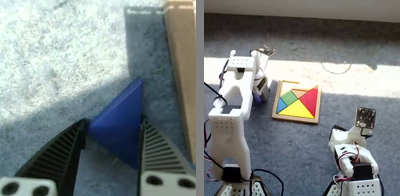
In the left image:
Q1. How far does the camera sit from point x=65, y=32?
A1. The depth is 9.3 cm.

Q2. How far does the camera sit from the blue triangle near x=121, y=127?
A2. The depth is 11.6 cm.

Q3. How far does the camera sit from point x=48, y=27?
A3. The depth is 9.1 cm.

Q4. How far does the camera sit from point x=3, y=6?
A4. The depth is 8.6 cm.

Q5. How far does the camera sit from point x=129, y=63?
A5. The depth is 10.2 cm.

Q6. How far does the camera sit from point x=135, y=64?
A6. The depth is 10.3 cm.

